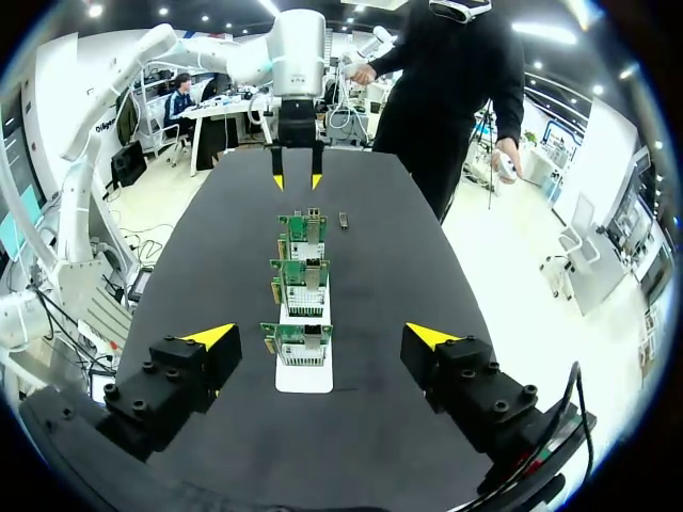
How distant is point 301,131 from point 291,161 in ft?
1.234

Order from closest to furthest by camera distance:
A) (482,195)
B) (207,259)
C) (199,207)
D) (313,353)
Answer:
(313,353)
(207,259)
(199,207)
(482,195)

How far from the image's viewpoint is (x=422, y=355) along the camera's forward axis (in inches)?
3.76

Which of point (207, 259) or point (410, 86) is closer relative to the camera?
point (207, 259)

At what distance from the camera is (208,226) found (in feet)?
1.591

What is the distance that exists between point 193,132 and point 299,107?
8.366 feet

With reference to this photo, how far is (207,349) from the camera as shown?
81 millimetres

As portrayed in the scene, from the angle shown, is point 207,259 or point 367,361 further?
point 207,259

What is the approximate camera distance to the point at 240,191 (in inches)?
23.08

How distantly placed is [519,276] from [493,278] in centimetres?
36.5

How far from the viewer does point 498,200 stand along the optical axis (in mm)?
2268

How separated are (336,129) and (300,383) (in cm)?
262.0

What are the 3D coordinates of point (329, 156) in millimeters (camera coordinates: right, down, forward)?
(0, -330, 753)

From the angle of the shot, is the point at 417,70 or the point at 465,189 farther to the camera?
the point at 465,189

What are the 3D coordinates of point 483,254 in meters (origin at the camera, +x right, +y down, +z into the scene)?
(1.291, 0.041, 1.566)

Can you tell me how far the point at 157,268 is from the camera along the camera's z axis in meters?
0.391

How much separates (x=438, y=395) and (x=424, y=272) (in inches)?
14.75

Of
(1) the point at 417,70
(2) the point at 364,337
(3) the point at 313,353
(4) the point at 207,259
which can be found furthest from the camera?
(1) the point at 417,70

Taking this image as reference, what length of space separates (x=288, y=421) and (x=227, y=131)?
9.126 feet

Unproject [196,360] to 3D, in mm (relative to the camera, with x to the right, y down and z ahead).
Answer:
(-53, 44, 71)

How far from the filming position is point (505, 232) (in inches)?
71.42

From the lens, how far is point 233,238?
18.20 inches

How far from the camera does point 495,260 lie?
1.528 meters
